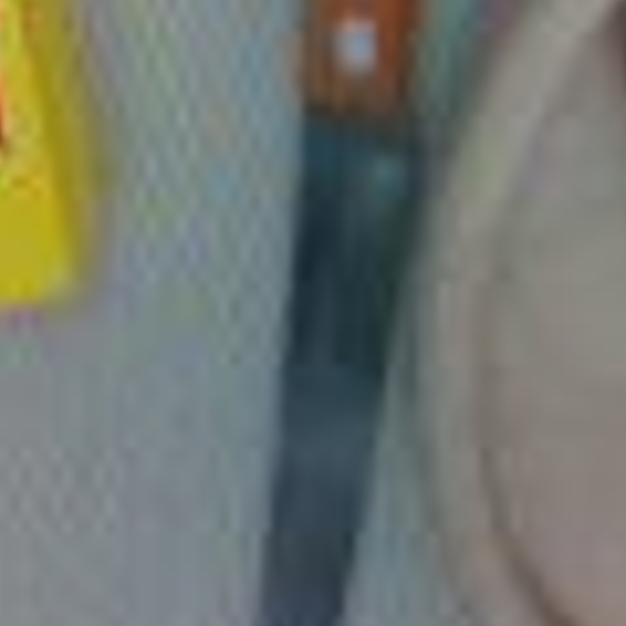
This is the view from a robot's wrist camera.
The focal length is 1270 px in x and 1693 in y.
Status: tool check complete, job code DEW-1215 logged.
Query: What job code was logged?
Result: DEW-1215
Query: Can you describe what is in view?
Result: A long metal blade with a handle lies on a textured surface. Part of a round, plate-like object is on the right, and part of another, angular object shows on the left. The picture is quite blurry.
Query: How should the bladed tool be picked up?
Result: Grip it by the handle and keep clear of the blade.
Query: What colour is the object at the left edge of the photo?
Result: Mostly yellow
Query: For this image, determine the depth of the plate seen at (x=547, y=526). (Unit: m)
Result: The camera is 0.207 m from the plate seen at (x=547, y=526).
